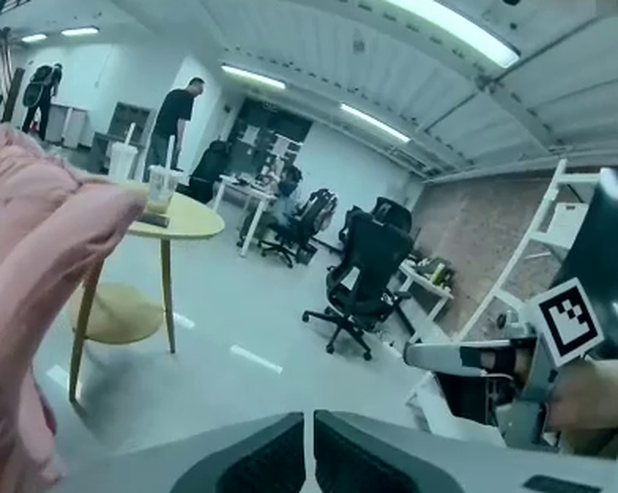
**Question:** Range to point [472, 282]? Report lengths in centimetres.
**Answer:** About 237.4 centimetres

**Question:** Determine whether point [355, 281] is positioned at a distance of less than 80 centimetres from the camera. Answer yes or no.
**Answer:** No

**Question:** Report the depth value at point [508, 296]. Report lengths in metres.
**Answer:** About 1.100 metres

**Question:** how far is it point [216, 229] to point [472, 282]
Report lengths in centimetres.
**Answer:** About 273.1 centimetres

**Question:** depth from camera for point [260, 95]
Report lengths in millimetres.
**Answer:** About 4956 millimetres

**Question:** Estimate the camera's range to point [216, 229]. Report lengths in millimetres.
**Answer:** About 712 millimetres

